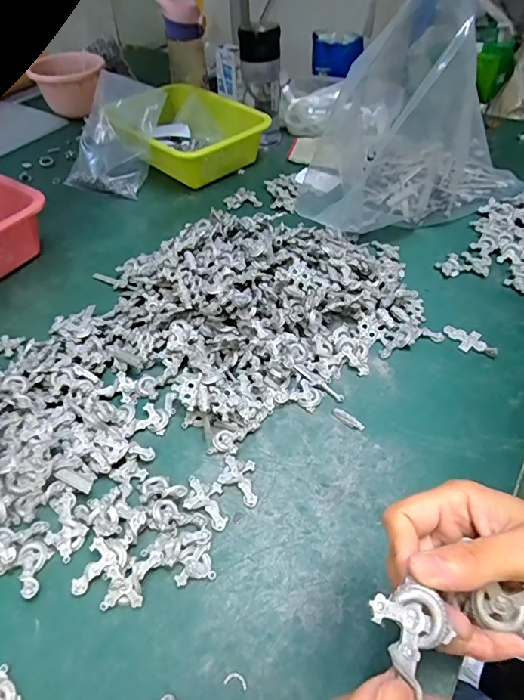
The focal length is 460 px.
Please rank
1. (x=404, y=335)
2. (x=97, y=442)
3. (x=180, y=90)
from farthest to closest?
(x=180, y=90) → (x=404, y=335) → (x=97, y=442)

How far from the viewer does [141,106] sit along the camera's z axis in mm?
730

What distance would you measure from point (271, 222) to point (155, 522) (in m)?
0.406

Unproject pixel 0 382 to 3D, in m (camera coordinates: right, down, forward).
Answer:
(-0.251, 0.031, 0.438)

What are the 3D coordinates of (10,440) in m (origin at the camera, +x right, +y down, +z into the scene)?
(-0.217, 0.078, 0.394)

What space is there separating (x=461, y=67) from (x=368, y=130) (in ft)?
1.040

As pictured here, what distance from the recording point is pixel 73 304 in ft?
1.849

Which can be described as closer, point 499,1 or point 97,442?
point 97,442

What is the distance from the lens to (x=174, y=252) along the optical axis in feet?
1.645

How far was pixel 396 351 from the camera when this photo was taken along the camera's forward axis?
0.484m

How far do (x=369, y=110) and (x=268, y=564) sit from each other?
2.758 ft

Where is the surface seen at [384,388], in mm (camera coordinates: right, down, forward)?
(123, 39, 456)

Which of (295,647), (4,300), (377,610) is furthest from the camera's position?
(4,300)

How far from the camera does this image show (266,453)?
41.2cm

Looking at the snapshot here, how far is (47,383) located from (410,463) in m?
0.350

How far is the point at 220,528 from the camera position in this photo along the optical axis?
0.366 metres

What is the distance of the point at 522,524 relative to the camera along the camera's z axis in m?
0.205

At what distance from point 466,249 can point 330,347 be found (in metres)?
0.265

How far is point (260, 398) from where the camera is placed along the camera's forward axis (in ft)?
1.451

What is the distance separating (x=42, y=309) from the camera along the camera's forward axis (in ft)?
1.843

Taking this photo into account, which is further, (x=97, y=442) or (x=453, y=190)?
(x=453, y=190)

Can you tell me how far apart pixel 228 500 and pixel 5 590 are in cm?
17.8

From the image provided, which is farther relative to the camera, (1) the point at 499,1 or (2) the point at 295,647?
(1) the point at 499,1
